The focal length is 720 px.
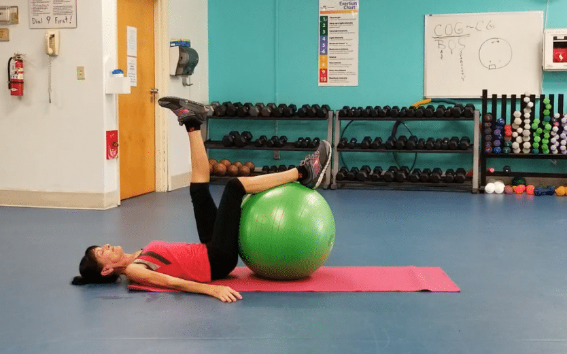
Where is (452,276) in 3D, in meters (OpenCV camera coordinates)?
(0.92, 0.55, 3.97)

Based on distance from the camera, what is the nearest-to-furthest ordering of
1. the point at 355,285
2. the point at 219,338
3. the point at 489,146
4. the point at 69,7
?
the point at 219,338 → the point at 355,285 → the point at 69,7 → the point at 489,146

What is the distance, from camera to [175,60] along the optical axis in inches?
299

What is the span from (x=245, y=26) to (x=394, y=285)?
5494mm

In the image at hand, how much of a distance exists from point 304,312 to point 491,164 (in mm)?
5366

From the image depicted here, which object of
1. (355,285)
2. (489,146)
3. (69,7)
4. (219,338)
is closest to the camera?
(219,338)

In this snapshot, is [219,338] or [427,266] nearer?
[219,338]

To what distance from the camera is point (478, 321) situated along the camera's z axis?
10.4 feet

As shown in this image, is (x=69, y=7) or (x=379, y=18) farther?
(x=379, y=18)

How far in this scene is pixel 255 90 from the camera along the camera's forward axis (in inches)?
341

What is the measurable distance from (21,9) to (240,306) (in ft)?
13.9

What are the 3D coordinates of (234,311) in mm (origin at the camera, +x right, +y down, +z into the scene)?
(-225, 614, 3297)

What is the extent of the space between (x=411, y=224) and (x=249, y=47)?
3816mm

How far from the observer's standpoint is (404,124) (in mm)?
8320

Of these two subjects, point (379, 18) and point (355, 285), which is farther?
point (379, 18)

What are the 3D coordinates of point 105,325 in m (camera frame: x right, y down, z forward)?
(-0.77, 0.64, 3.10)

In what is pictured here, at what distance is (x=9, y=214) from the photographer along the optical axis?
6.04 m

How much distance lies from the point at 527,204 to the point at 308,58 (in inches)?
121

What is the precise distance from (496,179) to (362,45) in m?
2.14

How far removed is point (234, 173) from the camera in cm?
823

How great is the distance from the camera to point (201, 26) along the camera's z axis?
8.48 meters

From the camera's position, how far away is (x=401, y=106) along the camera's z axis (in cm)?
831

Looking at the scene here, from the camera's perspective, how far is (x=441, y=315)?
128 inches
